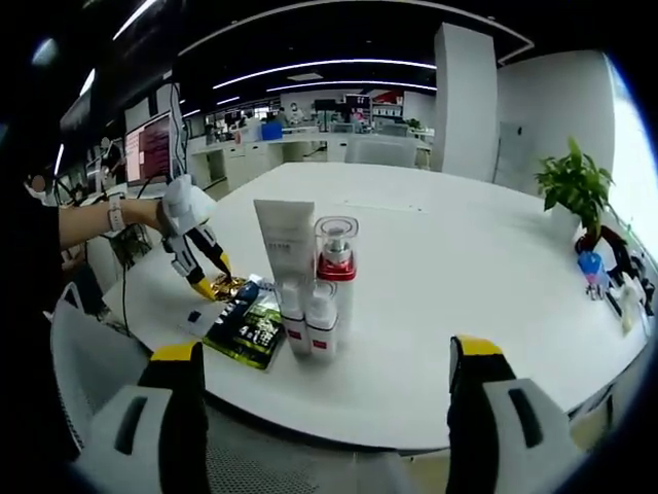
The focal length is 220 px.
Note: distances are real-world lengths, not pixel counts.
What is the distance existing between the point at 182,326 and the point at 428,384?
0.366 meters

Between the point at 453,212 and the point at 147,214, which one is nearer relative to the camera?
the point at 147,214

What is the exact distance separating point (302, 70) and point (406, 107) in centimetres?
279.0

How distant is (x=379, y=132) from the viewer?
3020mm

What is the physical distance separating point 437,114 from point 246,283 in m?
2.970

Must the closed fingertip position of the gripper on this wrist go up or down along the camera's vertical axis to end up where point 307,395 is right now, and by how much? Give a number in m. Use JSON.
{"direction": "down", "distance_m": 0.114}

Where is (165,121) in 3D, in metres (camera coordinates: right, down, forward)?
(-0.462, -0.356, 0.411)

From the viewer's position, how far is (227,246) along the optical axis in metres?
0.472

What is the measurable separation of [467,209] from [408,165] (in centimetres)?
65.4

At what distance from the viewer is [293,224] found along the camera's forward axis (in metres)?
0.190

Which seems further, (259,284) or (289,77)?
(289,77)

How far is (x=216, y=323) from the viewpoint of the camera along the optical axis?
11.28 inches

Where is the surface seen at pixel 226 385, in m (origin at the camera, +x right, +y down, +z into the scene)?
(-0.124, 0.172, 0.207)

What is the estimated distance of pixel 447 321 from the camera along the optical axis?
0.906 feet

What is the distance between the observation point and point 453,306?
0.299 m

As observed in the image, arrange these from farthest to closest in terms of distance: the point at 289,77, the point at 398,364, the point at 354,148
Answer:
the point at 289,77 > the point at 354,148 > the point at 398,364

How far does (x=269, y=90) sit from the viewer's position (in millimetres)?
4624

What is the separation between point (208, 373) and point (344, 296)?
0.689 ft

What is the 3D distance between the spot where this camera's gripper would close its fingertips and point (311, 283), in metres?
0.076

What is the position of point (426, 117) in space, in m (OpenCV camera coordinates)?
(2.563, -3.327, 4.457)

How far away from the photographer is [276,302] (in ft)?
1.064

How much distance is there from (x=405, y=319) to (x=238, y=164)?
3.146 metres

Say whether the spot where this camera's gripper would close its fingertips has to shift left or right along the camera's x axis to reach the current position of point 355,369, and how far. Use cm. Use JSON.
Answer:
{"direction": "right", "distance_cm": 2.3}

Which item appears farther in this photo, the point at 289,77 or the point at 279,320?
the point at 289,77

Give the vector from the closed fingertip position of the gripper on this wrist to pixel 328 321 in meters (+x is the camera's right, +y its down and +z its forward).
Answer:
(-0.010, 0.013, 0.063)

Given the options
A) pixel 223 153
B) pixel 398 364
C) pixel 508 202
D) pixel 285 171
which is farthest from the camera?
pixel 223 153

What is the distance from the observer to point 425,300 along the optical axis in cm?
31.7
